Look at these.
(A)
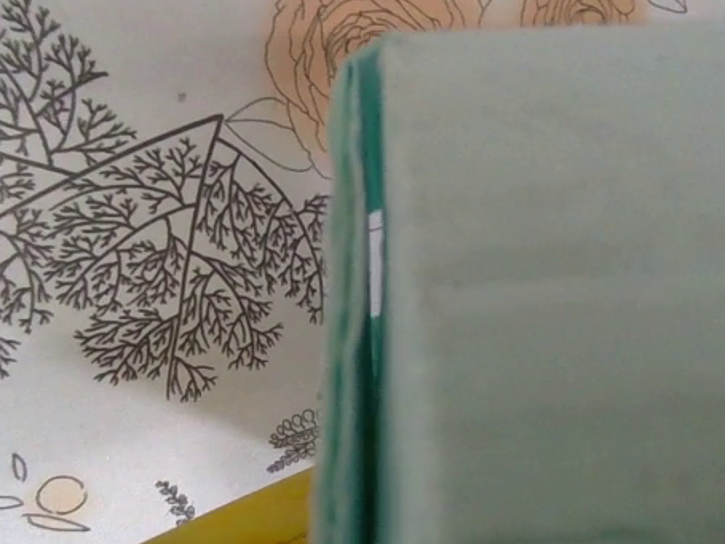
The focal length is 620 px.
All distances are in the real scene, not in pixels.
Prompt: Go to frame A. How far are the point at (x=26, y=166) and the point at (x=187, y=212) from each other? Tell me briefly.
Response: Roughly 2.4 cm in a straight line.

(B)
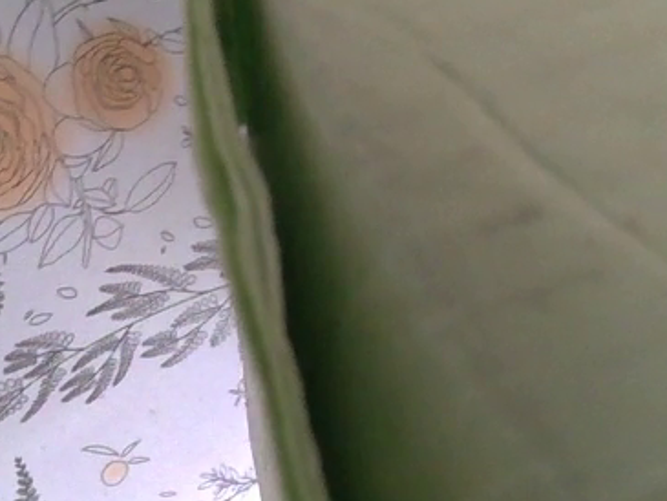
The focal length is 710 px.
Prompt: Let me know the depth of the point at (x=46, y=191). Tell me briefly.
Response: 19.0 cm, roughly.

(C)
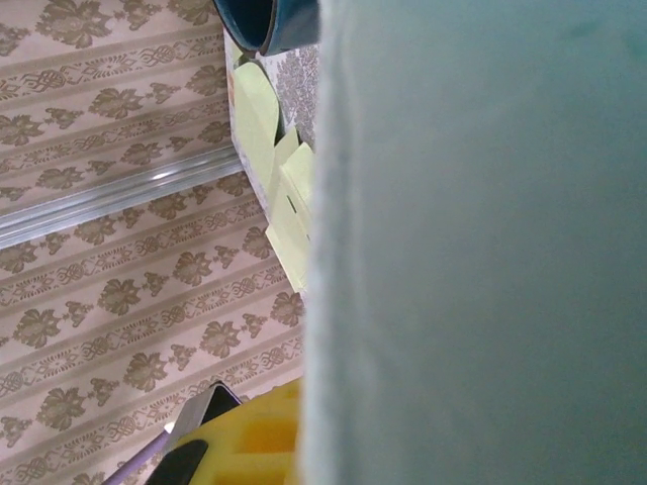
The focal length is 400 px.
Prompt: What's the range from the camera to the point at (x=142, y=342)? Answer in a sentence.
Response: Its depth is about 68.8 cm.

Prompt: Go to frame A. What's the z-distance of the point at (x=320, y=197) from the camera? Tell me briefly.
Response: 10.8 cm or so.

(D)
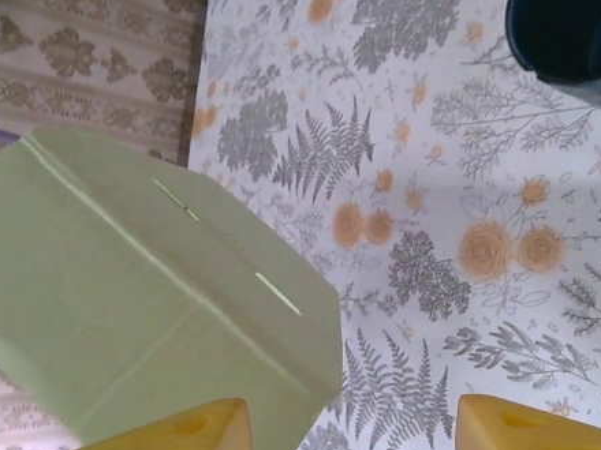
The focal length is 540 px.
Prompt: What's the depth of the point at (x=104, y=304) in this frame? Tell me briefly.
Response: Looks like 12.3 cm.

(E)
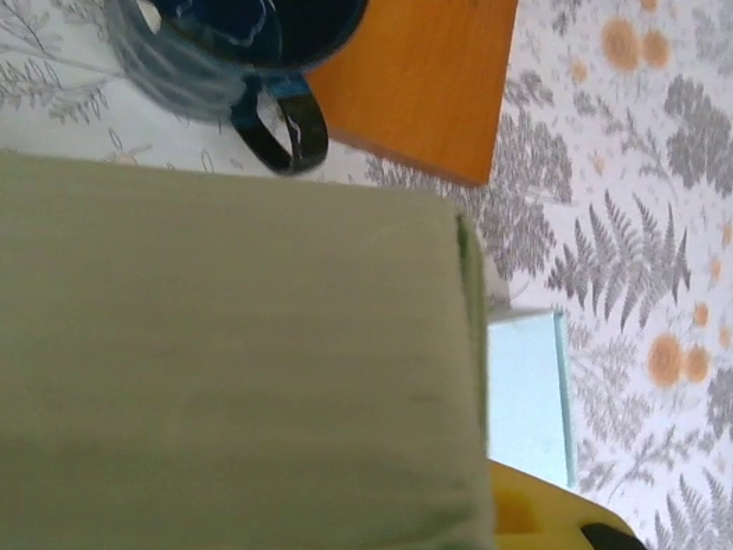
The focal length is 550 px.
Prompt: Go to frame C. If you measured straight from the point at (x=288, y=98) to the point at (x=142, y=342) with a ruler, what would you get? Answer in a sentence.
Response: I get 53.2 cm.

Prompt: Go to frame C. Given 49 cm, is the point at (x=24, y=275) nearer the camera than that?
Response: No

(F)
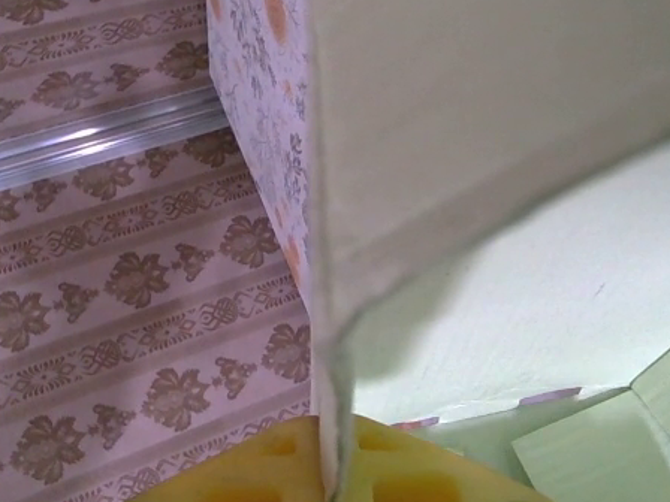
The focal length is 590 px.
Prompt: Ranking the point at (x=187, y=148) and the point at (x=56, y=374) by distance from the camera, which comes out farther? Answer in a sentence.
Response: That would be the point at (x=187, y=148).

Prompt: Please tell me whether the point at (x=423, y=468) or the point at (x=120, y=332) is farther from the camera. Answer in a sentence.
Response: The point at (x=120, y=332) is farther.

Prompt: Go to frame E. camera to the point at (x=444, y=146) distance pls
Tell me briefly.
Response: Approximately 29.5 cm.

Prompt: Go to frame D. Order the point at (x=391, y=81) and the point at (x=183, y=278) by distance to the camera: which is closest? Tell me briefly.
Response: Looks like the point at (x=183, y=278).

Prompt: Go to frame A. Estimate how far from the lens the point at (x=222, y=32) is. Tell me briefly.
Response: Roughly 9.6 cm.

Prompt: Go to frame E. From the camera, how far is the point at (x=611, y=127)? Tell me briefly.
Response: Close to 38.2 cm.

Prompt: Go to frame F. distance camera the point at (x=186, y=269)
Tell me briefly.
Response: About 67.6 cm from the camera.

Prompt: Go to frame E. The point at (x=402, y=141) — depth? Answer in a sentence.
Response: Its depth is about 28.3 cm.

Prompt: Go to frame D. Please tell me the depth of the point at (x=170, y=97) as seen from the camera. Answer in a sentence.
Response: That's 83.2 cm.

